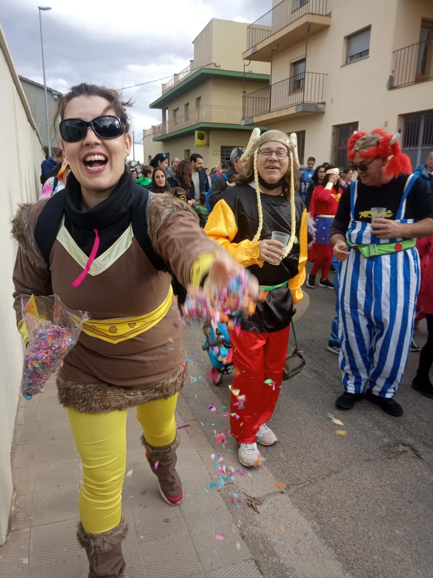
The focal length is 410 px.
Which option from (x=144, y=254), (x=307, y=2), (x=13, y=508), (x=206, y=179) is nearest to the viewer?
(x=144, y=254)

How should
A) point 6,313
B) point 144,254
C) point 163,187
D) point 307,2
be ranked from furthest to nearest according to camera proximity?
point 307,2 → point 163,187 → point 6,313 → point 144,254

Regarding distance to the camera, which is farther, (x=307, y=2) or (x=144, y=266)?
(x=307, y=2)

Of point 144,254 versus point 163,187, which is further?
point 163,187

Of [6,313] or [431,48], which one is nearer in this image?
[6,313]

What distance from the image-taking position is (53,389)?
12.3 ft

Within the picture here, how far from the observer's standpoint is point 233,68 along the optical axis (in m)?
26.0

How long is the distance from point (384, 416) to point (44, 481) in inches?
103

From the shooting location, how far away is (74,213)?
1.55m

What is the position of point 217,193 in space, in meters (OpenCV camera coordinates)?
(0.01, -1.50, 6.45)

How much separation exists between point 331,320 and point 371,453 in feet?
10.0

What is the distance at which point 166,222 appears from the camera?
147cm

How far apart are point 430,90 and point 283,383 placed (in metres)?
10.8

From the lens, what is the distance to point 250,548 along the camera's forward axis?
2129 mm

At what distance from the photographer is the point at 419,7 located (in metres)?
12.1

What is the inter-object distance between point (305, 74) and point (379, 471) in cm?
1731

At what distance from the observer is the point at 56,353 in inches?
62.4

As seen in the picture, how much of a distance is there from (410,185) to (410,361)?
7.33ft

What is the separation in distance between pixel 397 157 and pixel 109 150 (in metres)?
2.37

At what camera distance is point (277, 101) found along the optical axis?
1902cm

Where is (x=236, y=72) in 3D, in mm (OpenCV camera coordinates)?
(1194, -13042, 24766)

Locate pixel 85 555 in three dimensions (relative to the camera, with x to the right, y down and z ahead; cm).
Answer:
(-65, 133, 206)

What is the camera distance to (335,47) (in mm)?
14773
